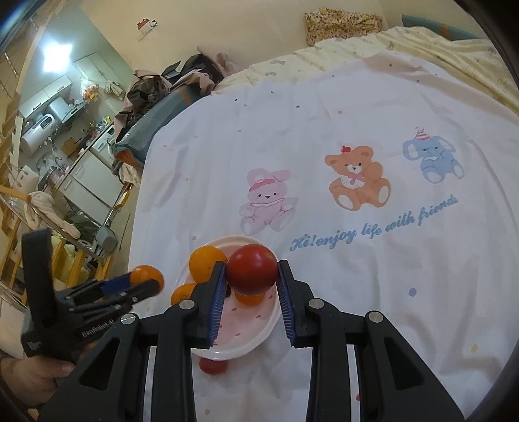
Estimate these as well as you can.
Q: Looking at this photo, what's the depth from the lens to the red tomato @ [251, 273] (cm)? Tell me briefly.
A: That's 10.3cm.
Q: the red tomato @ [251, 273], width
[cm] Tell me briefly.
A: 2.9cm, roughly.
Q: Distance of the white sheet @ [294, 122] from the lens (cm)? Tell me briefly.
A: Roughly 44.5cm.
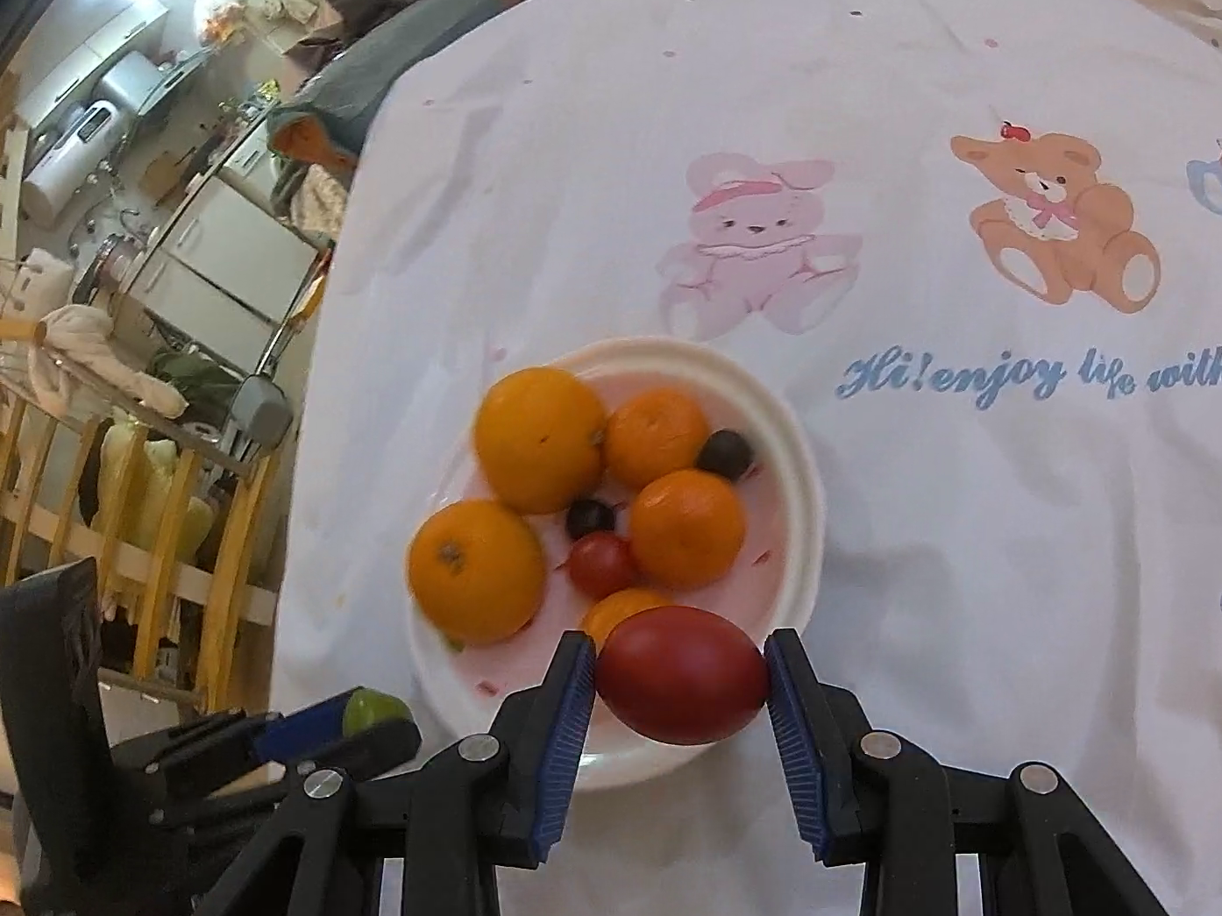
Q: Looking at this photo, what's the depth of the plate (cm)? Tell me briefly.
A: That's 19.5cm.
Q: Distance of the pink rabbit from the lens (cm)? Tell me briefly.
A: Roughly 25.6cm.
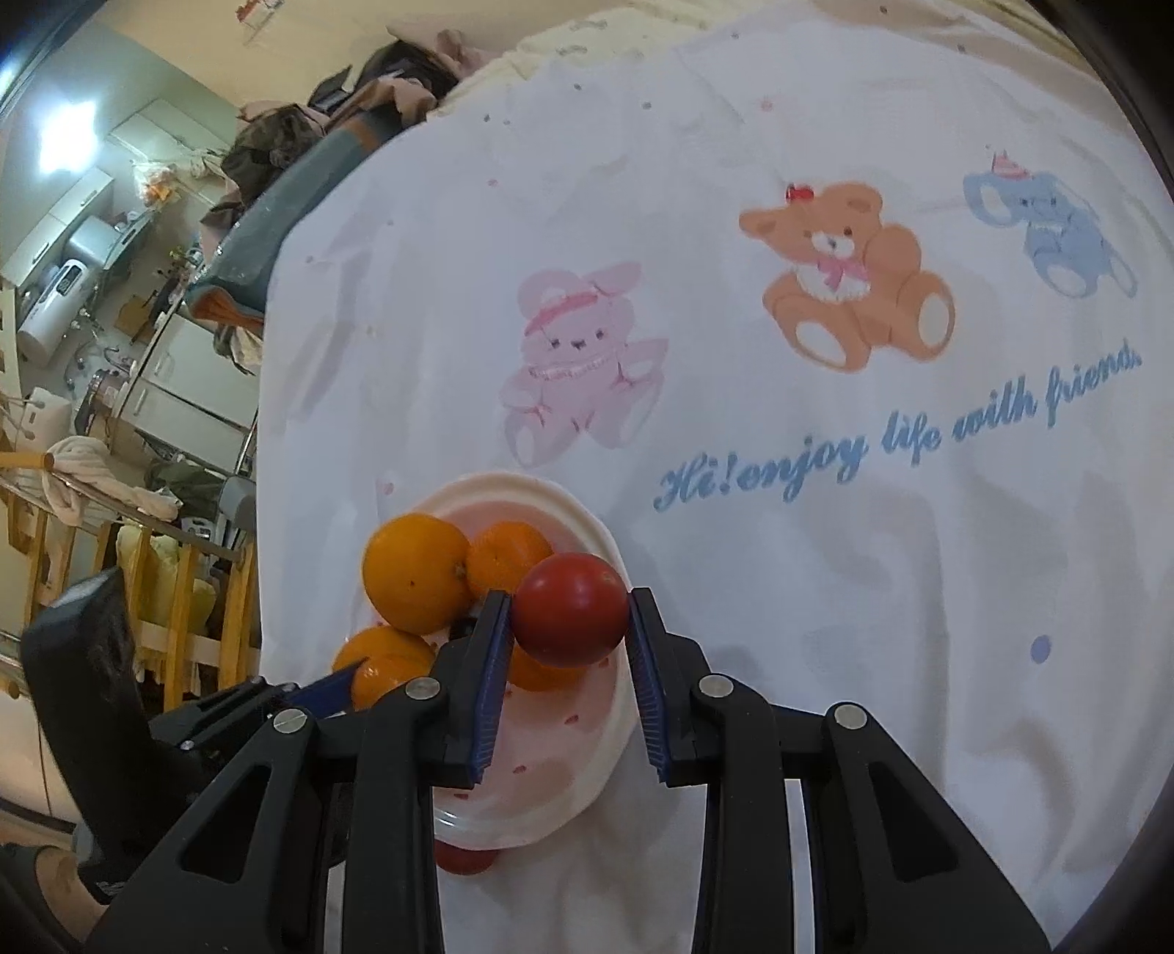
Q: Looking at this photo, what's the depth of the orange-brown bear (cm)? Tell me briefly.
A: That's 17.4cm.
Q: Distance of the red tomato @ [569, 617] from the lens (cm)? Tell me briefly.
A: Roughly 10.4cm.
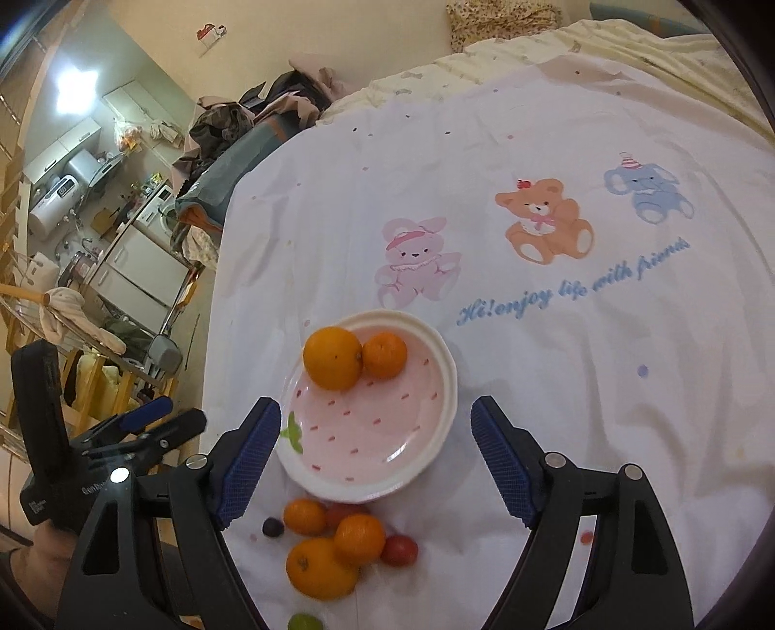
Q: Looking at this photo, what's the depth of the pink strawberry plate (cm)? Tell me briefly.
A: That's 27.1cm.
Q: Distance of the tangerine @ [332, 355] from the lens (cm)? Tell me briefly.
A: Roughly 27.9cm.
